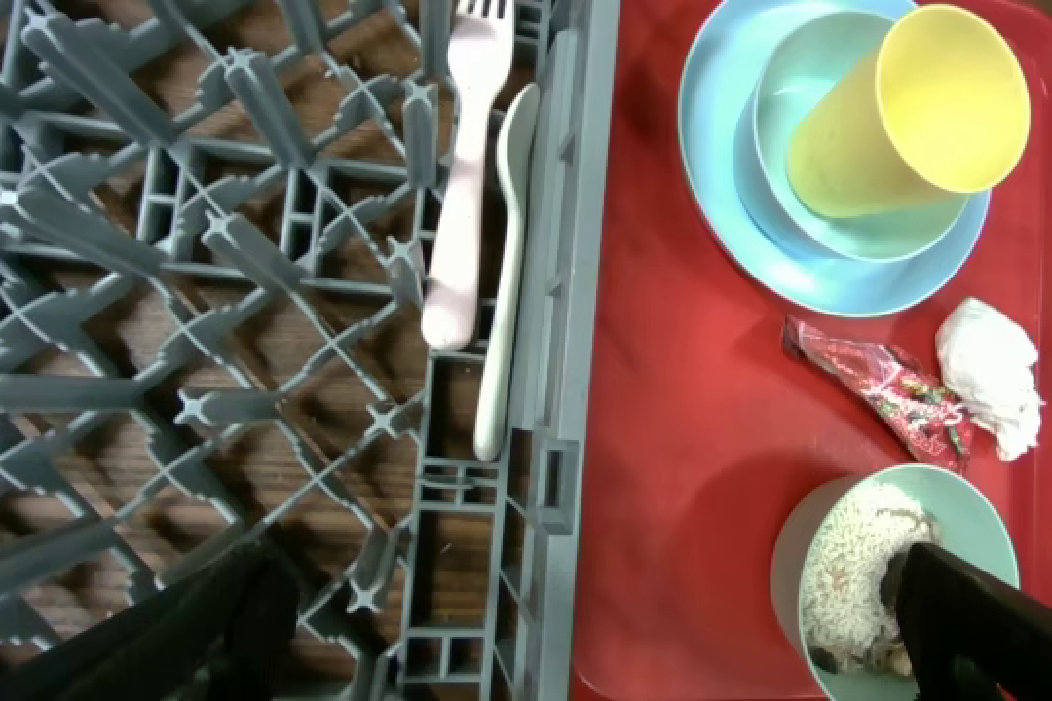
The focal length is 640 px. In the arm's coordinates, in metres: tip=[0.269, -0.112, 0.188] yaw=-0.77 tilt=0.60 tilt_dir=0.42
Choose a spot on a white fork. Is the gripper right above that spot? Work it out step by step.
White fork: pixel (482, 41)
Spot straight below the gripper: (489, 469)
Offset right in the picture: about -0.011 m
Offset up in the picture: about 0.173 m
Picture right, in the arm's axes = (cos(yaw), sin(yaw)) = (cos(-0.77), sin(-0.77)) = (0.718, -0.696)
Picture up, in the arm's axes = (-sin(yaw), cos(yaw)) = (0.696, 0.718)
Move = offset right * picture right + offset up * picture up = -0.011 * (0.718, -0.696) + 0.173 * (0.696, 0.718) = (0.113, 0.132) m
Goal = tip + move = (0.269, -0.112) + (0.113, 0.132) = (0.382, 0.020) m
Length of the move = sqrt(0.113^2 + 0.132^2) = 0.174 m
Lined up (within 0.02 m)? 0.174 >= 0.02, so no
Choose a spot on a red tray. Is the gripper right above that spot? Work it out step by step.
Red tray: pixel (723, 427)
Spot straight below the gripper: (489, 469)
Offset right in the picture: about 0.116 m
Offset up in the picture: about 0.019 m
Picture right, in the arm's axes = (cos(yaw), sin(yaw)) = (cos(-0.77), sin(-0.77)) = (0.718, -0.696)
Picture up, in the arm's axes = (-sin(yaw), cos(yaw)) = (0.696, 0.718)
Move = offset right * picture right + offset up * picture up = 0.116 * (0.718, -0.696) + 0.019 * (0.696, 0.718) = (0.097, -0.067) m
Goal = tip + move = (0.269, -0.112) + (0.097, -0.067) = (0.366, -0.179) m
Length of the move = sqrt(0.097^2 + (-0.067)^2) = 0.118 m
Lined up (within 0.02 m)? 0.118 >= 0.02, so no
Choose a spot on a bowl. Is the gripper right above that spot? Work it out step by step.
Bowl: pixel (975, 536)
Spot straight below the gripper: (489, 469)
Offset right in the picture: about 0.237 m
Offset up in the picture: about -0.035 m
Picture right, in the arm's axes = (cos(yaw), sin(yaw)) = (cos(-0.77), sin(-0.77)) = (0.718, -0.696)
Picture up, in the arm's axes = (-sin(yaw), cos(yaw)) = (0.696, 0.718)
Move = offset right * picture right + offset up * picture up = 0.237 * (0.718, -0.696) + (-0.035) * (0.696, 0.718) = (0.146, -0.190) m
Goal = tip + move = (0.269, -0.112) + (0.146, -0.190) = (0.415, -0.302) m
Length of the move = sqrt(0.146^2 + (-0.190)^2) = 0.240 m
Lined up (within 0.02 m)? 0.240 >= 0.02, so no
